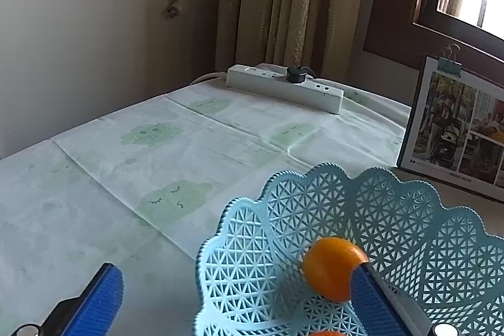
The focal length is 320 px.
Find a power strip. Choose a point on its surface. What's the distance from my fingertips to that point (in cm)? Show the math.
Where the fingertips would meet: pixel (233, 265), depth ≈ 13.1 cm
Power strip: pixel (253, 79), depth ≈ 47.9 cm
Ahead = object depth - fingertip depth = 47.9 - 13.1 = 34.8 cm
Right of the fingertips ≈ 3.0 cm
Down from the fingertips ≈ -19.5 cm
Straight-line distance = √(ahead² + right² + down²) = √(34.8² + 3.0² + (-19.5)²) = 40.0 cm
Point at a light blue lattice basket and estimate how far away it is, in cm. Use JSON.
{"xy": [437, 254], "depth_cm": 19.9}
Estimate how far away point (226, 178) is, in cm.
28.9
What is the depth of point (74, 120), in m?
0.629
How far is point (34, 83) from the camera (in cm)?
51.6
